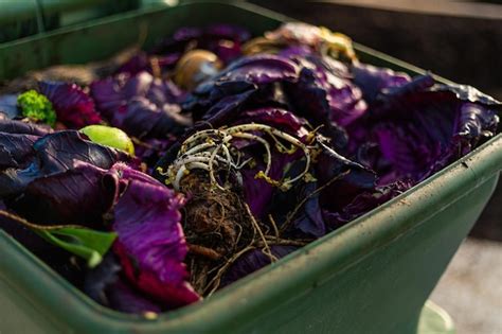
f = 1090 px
(1) Give an estimate of the overall length of the small green fruit near (x=109, y=137).
Solution: Roughly 5.0 centimetres at its longest.
(2) distance from camera to the green leafy vegetable near (x=81, y=242)?
Solution: Estimated at 78.4 centimetres.
(3) what is distance between the broccoli floret near (x=36, y=107) and the small green fruit near (x=109, y=137)
Solution: Around 10.8 centimetres.
(4) what's the real distance the dried stem near (x=308, y=197) to the green leafy vegetable near (x=81, y=242)
Solution: I get 21.8 centimetres.
